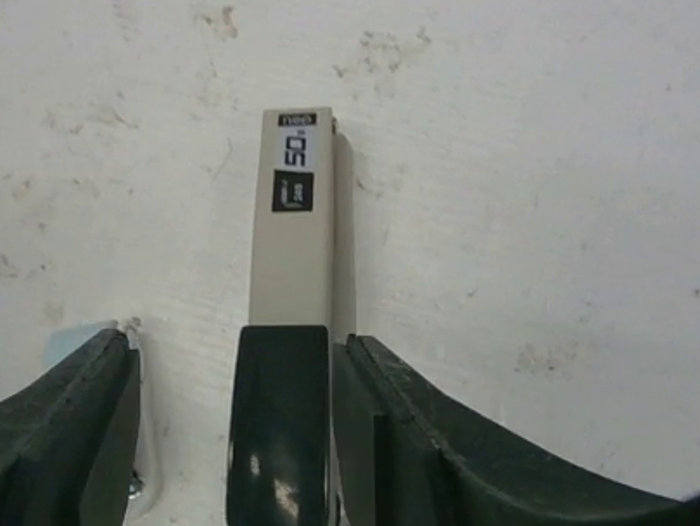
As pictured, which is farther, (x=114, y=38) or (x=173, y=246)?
(x=114, y=38)

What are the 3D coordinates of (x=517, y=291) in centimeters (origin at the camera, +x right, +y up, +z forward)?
(5.6, -1.0, 26.4)

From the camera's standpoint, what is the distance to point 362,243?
0.273m

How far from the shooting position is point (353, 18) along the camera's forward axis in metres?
0.299

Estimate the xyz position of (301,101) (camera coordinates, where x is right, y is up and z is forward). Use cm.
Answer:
(-1.9, 6.3, 29.0)

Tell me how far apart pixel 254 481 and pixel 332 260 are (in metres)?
0.073

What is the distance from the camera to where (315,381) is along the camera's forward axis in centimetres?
20.5

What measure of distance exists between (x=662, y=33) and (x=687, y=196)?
6.3 centimetres

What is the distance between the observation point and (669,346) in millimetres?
256

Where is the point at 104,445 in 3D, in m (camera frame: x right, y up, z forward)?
(-0.038, -0.028, 0.112)

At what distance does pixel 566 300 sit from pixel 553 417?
39mm

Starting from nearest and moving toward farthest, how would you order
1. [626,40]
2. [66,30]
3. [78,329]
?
[78,329] → [626,40] → [66,30]

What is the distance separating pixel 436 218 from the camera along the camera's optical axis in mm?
273

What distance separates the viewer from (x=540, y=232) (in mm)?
269

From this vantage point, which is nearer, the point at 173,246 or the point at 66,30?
the point at 173,246

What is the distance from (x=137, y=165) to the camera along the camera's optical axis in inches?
11.33

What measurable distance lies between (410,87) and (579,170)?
6.8 cm

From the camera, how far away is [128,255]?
0.911 feet

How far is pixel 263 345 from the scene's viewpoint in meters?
0.210

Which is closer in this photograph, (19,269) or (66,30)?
(19,269)

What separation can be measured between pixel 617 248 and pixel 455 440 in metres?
0.193

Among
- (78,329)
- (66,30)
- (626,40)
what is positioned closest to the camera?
(78,329)

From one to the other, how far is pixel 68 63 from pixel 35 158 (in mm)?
44
